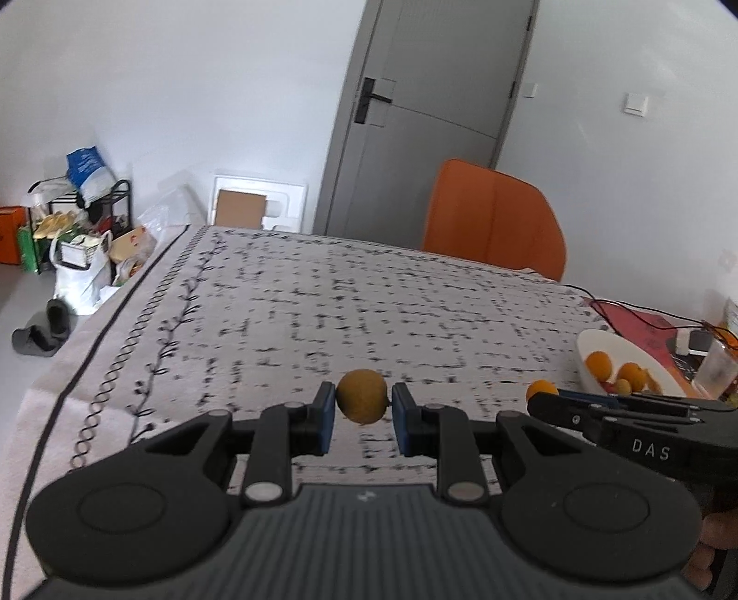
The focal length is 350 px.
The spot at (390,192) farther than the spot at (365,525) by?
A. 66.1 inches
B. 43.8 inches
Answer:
A
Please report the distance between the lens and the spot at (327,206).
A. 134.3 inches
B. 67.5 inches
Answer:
B
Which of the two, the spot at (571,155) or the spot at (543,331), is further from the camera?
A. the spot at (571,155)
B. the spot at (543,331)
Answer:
A
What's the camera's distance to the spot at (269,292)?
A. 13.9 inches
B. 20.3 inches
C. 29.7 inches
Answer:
A
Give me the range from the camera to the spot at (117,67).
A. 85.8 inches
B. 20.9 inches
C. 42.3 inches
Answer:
C
